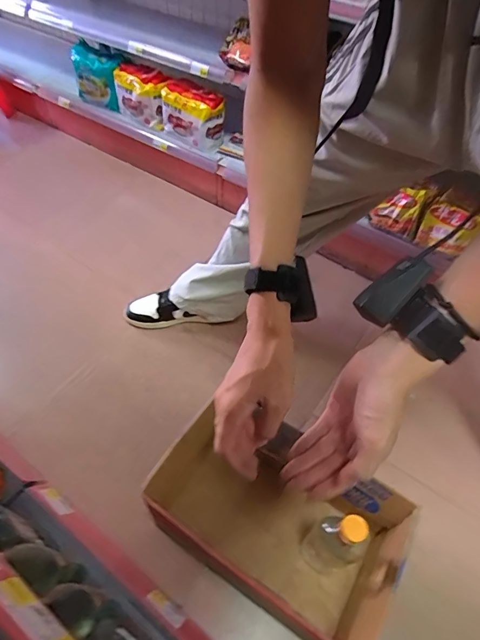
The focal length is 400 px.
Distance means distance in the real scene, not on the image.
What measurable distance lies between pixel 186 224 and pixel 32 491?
0.94 metres

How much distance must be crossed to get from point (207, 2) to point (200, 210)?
1.996 ft

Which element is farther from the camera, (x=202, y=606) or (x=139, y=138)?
(x=139, y=138)

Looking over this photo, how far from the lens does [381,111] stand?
522 mm

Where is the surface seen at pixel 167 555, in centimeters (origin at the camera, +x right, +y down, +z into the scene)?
(-13.9, 45.3, 76.2)

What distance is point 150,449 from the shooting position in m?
0.84

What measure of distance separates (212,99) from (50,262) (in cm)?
73.5

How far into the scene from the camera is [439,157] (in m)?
0.53

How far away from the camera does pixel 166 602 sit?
0.57 m

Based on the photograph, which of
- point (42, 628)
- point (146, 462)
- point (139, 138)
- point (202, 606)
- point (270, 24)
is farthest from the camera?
point (139, 138)

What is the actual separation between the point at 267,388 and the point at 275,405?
1.7 centimetres

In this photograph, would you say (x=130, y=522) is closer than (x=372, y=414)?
No

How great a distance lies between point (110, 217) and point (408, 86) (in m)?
1.13

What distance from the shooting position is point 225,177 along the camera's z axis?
1.18 metres

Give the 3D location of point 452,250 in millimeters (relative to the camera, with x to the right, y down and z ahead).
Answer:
(491, -162, 916)

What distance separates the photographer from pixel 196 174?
136.7cm

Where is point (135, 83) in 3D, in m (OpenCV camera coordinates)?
(-0.316, -0.717, 1.204)

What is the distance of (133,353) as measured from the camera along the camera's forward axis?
0.97 metres

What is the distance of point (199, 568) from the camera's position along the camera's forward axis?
76.0cm

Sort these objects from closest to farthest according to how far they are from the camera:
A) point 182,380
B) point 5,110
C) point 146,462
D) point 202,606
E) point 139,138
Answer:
point 202,606 < point 146,462 < point 182,380 < point 139,138 < point 5,110

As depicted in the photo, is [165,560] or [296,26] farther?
[165,560]

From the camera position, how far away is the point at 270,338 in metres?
0.37

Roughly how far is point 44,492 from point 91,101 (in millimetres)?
1231
